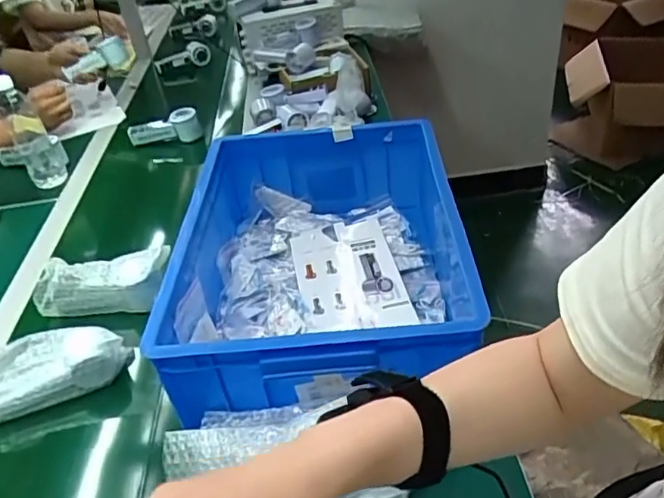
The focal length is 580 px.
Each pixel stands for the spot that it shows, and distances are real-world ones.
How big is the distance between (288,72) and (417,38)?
0.48 metres

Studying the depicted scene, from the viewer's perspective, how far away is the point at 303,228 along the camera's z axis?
91.8 centimetres

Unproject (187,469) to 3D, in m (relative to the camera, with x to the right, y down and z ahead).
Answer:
(-0.139, 0.213, 0.573)

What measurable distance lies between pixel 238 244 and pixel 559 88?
180.6 centimetres

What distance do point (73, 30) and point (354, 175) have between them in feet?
4.68

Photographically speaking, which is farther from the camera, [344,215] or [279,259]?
[344,215]

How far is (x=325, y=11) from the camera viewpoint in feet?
4.73

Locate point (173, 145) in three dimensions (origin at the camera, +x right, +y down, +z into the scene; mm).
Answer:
(-345, -227, 1304)

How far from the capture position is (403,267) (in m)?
0.82

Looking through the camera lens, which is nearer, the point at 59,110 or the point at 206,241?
the point at 206,241

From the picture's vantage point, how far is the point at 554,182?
87.35 inches

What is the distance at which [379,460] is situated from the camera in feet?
1.01

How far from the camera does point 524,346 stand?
0.39 meters

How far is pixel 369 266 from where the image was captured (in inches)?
31.60

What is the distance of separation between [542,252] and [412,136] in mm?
1319

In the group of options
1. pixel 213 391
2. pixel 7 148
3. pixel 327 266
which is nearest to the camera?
pixel 213 391

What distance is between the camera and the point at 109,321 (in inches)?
34.91

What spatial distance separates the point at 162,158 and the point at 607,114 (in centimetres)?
179.9

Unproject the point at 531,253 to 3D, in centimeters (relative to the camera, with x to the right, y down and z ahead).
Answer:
(72.6, 1.8, 206.6)

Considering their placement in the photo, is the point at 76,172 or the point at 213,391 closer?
the point at 213,391

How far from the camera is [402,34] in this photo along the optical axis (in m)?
1.62

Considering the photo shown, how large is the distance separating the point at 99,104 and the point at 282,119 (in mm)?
530

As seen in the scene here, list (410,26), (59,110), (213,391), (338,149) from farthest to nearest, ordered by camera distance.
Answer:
(410,26) → (59,110) → (338,149) → (213,391)
